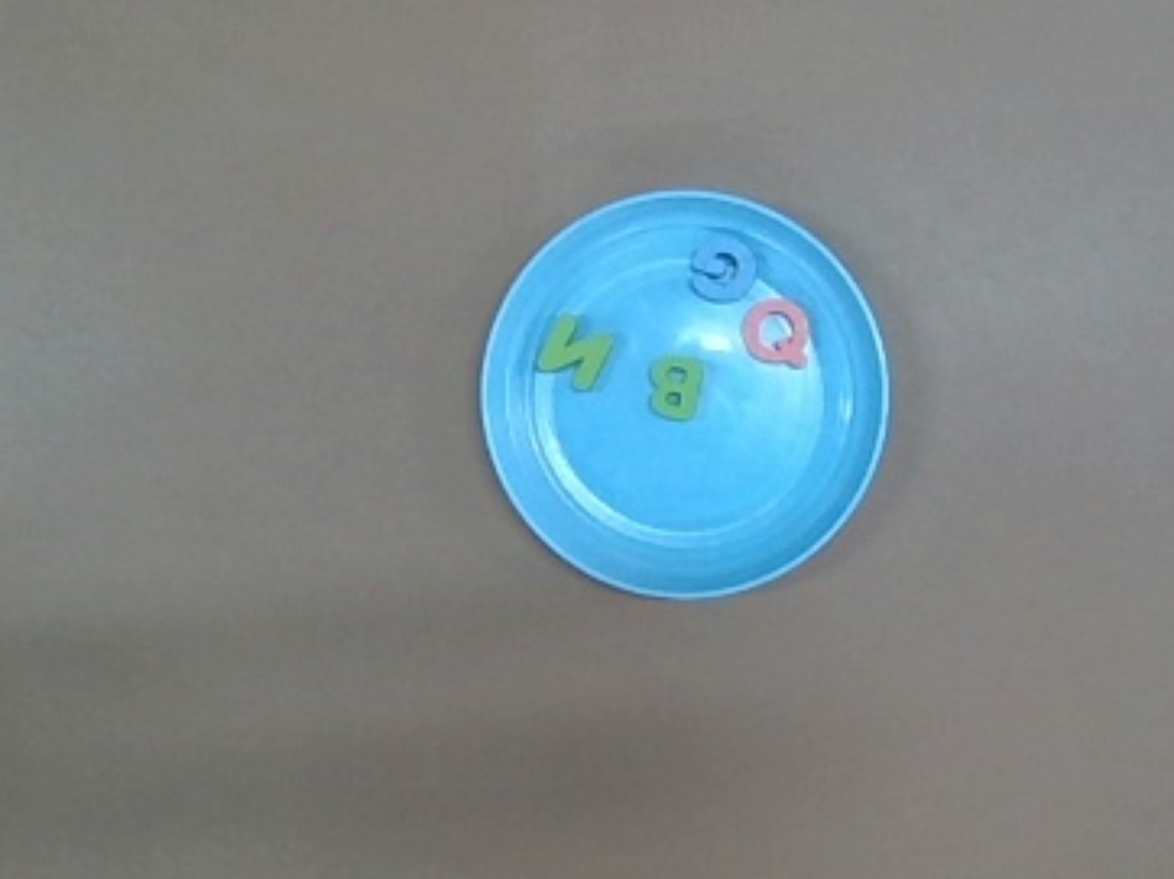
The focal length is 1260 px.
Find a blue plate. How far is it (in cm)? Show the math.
Position in the image: (685, 384)
Edge pixels: (481, 394), (886, 394)
Span in pixels = 886 - 481 = 405 px
True span ≈ 19.8 cm
Distance = focal length · true span / span in pixels = 1260 · 19.8 / 405 = 61.6 cm
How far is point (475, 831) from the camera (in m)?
0.648
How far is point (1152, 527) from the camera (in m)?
0.639
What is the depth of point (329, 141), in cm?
62.6
